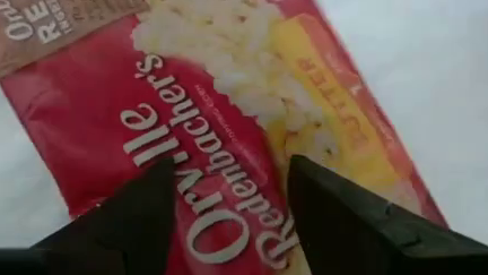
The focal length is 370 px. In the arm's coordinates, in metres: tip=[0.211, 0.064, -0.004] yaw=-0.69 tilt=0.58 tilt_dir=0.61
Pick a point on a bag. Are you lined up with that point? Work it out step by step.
Bag: at (223, 213)
Spot straight below the gripper: (232, 178)
Gap right in the picture ≈ -0.004 m
Gap up in the picture ≈ -0.009 m
Picture right, in the arm's axes = (cos(yaw), sin(yaw)) = (cos(-0.69), sin(-0.69)) = (0.771, -0.637)
Picture up, in the arm's axes = (-sin(yaw), cos(yaw)) = (0.637, 0.771)
Move = gap right · picture right + gap up · picture up = -0.004 · (0.771, -0.637) + (-0.009) · (0.637, 0.771) = (-0.009, -0.004) m
New position = tip + move = (0.211, 0.064) + (-0.009, -0.004) = (0.202, 0.060) m
Length of the move = √((-0.009)² + (-0.004)²) = 0.010 m
Lined up (within 0.02 m)? 0.010 < 0.02, so yes
